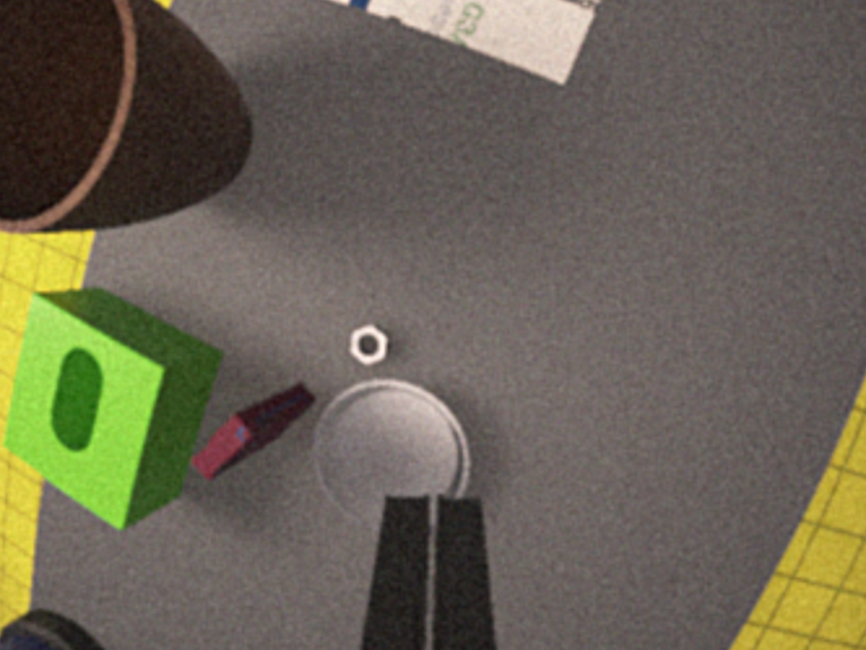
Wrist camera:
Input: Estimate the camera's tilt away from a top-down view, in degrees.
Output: ~13°.
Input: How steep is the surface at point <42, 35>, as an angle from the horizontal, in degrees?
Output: ~86°.
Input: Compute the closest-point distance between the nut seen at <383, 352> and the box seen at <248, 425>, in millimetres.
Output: ~26 millimetres.
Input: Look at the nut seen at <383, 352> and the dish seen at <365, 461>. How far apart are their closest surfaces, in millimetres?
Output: ~7 millimetres.
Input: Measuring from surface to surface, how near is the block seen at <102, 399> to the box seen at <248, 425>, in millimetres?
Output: ~26 millimetres.
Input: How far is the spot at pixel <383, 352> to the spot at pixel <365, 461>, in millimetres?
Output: ~46 millimetres.
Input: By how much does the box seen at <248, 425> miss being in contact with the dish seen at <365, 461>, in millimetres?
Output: ~7 millimetres.
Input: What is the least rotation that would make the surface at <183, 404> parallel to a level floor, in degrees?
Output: ~90°.
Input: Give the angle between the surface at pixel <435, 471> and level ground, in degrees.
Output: ~1°.
